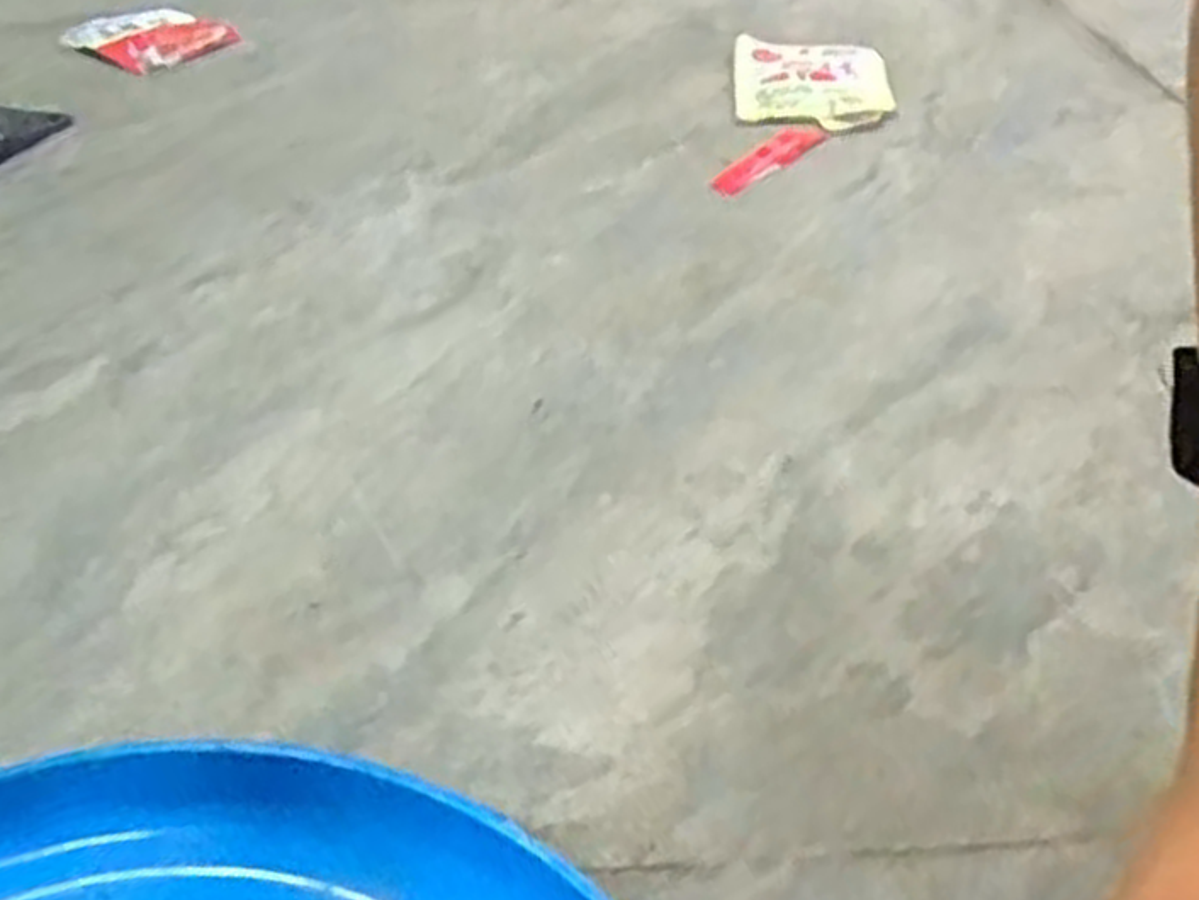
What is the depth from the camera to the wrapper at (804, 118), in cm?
76.7
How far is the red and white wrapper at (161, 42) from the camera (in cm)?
96.1
